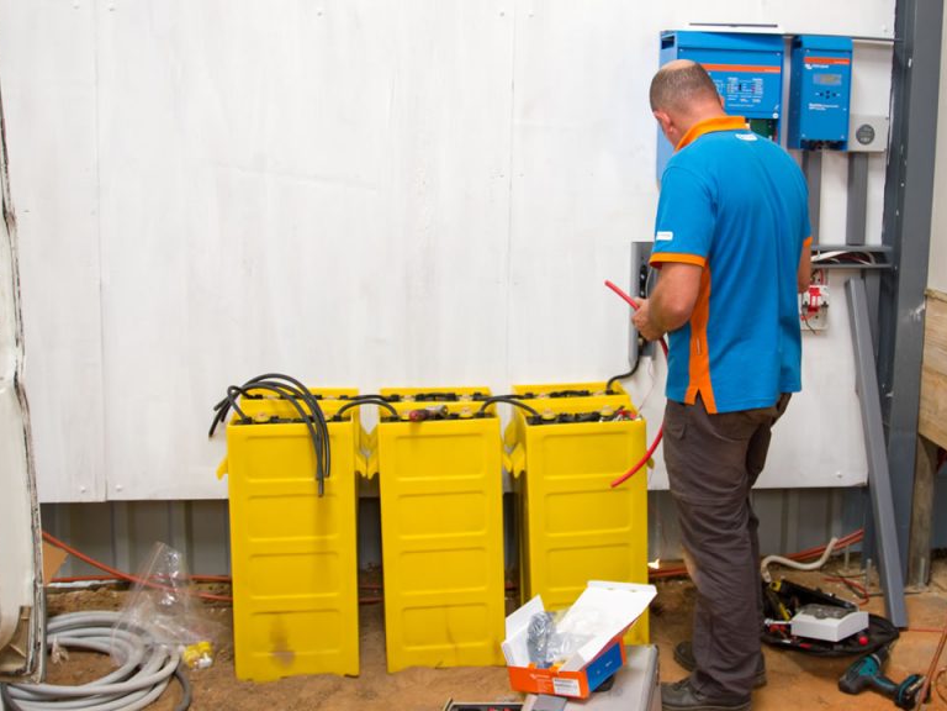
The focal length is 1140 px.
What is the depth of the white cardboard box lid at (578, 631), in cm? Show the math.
Opposite edges: (501, 642), (651, 602)
Actual size ~ 36.5 cm
Size in pixels = sqrt((651 - 501)**2 + (642 - 602)**2) = 155 px
Depth = focal length * actual size / size in pixels = 1140 * 36.5 / 155 = 268.5 cm
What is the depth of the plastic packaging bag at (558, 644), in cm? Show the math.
Opposite edges: (530, 618), (580, 649)
Actual size ~ 13.4 cm
Size in pixels = sqrt((580 - 530)**2 + (649 - 618)**2) = 59 px
Depth = focal length * actual size / size in pixels = 1140 * 13.4 / 59 = 258.9 cm
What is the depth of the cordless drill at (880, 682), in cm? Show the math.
Opposite edges: (839, 678), (918, 700)
Actual size ~ 23.3 cm
Size in pixels = sqrt((918 - 839)**2 + (700 - 678)**2) = 82 px
Depth = focal length * actual size / size in pixels = 1140 * 23.3 / 82 = 323.9 cm
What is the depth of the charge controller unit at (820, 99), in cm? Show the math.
Opposite edges: (822, 35), (819, 147)
Actual size ~ 35.8 cm
Size in pixels = sqrt((822 - 819)**2 + (147 - 35)**2) = 112 px
Depth = focal length * actual size / size in pixels = 1140 * 35.8 / 112 = 364.4 cm
